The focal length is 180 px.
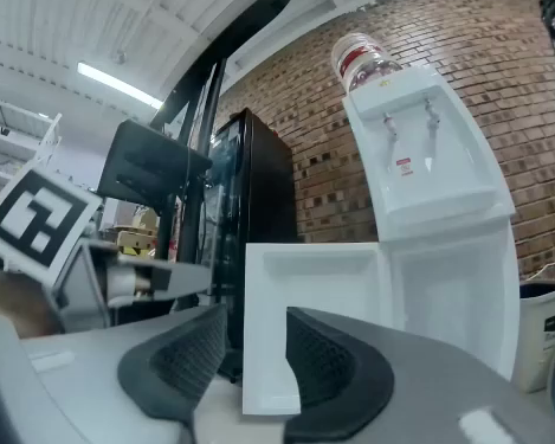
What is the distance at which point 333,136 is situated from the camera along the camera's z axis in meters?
0.902

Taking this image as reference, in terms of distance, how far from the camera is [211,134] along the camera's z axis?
0.553 meters

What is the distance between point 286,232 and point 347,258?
45.3cm

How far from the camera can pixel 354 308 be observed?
330mm

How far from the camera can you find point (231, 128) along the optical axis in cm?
73.1

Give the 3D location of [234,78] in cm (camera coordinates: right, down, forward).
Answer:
(-48.7, -179.6, 183.6)

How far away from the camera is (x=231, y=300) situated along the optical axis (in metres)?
0.494

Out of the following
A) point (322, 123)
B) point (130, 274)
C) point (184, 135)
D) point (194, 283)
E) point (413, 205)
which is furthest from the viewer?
point (322, 123)

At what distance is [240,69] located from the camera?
183.3 centimetres

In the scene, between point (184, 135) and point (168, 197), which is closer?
point (168, 197)

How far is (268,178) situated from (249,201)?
0.187 meters

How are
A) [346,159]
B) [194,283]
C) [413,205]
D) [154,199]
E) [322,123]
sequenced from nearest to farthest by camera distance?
1. [194,283]
2. [413,205]
3. [154,199]
4. [346,159]
5. [322,123]

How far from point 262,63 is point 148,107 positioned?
1.786 metres

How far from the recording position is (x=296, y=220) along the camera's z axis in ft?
2.907

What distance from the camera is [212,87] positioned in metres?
0.613

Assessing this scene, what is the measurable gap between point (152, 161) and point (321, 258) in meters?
0.460

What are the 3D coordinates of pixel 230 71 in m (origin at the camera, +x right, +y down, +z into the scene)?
(-0.569, -1.983, 1.880)

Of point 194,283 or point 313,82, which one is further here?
point 313,82

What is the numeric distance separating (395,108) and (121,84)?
2.668 metres

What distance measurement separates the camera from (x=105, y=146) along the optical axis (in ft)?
7.657

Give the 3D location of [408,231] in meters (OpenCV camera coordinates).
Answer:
(0.253, 0.018, 0.311)

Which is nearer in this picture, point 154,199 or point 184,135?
point 154,199

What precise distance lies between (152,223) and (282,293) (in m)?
1.588
